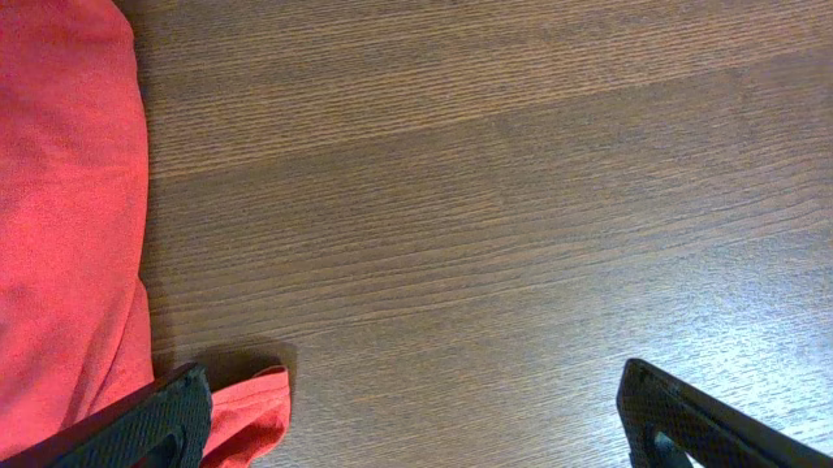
Along the gripper's pointing direction, the red T-shirt near (65, 195) lies ahead of the fingertips by 0.130 m.
From the hand's current position, the red T-shirt near (65, 195) is to the left.
